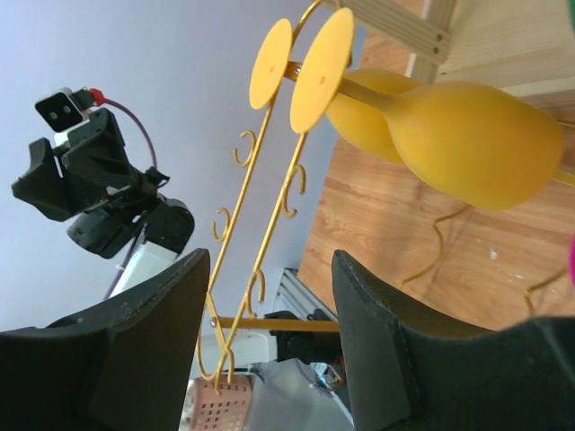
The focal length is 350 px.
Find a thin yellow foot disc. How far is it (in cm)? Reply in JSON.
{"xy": [270, 65], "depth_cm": 29.2}
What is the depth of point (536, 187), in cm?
23.4
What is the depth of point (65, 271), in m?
0.760
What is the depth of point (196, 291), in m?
0.128
